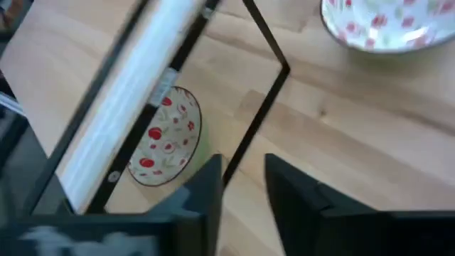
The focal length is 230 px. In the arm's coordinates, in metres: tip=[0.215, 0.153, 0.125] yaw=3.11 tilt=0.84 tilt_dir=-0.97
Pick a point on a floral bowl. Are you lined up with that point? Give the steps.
Floral bowl: at (378, 25)
Going straight down, the gripper lands at: (320, 182)
Offset right in the picture: about 0.071 m
Offset up in the picture: about 0.146 m
Picture right, in the arm's axes = (cos(yaw), sin(yaw)) = (cos(3.11), sin(3.11)) = (-1.000, 0.032)
Picture up, in the arm's axes = (-sin(yaw), cos(yaw)) = (-0.032, -1.000)
Move = offset right * picture right + offset up * picture up = 0.071 * (-1.000, 0.032) + 0.146 * (-0.032, -1.000) = (-0.076, -0.144) m
New position = tip + move = (0.215, 0.153) + (-0.076, -0.144) = (0.139, 0.009) m
Length of the move = sqrt((-0.076)^2 + (-0.144)^2) = 0.163 m
Lined up (within 0.02 m)? 0.163 >= 0.02, so no
